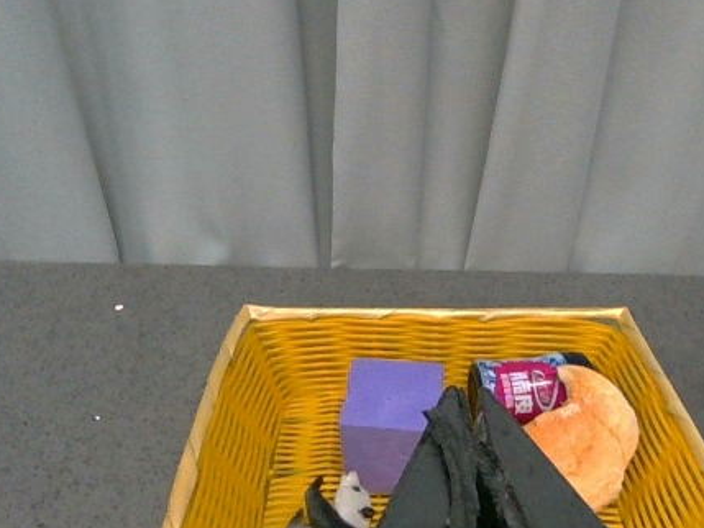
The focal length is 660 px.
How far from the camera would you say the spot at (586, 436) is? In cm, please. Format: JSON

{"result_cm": 36}

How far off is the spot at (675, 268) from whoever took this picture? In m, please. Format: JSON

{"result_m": 0.61}

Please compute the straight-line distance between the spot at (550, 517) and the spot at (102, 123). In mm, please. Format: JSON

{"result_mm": 557}

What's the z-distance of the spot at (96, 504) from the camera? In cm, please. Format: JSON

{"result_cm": 40}

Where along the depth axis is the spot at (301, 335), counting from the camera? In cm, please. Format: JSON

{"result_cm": 46}

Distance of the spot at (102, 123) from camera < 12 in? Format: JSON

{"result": false}

